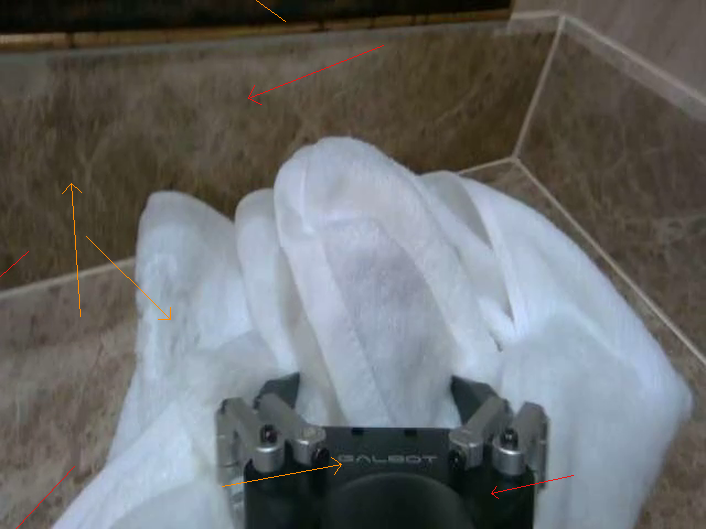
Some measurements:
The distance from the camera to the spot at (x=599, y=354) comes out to 0.198 metres.
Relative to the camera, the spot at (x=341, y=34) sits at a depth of 0.267 metres.
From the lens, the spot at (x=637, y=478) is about 0.174 metres away.
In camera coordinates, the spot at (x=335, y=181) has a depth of 0.220 metres.
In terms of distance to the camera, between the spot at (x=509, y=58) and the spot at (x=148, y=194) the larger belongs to the spot at (x=509, y=58).
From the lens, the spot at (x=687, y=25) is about 0.288 metres away.
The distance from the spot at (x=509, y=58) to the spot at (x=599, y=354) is 0.245 metres.
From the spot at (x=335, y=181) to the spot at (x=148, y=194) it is 0.149 metres.
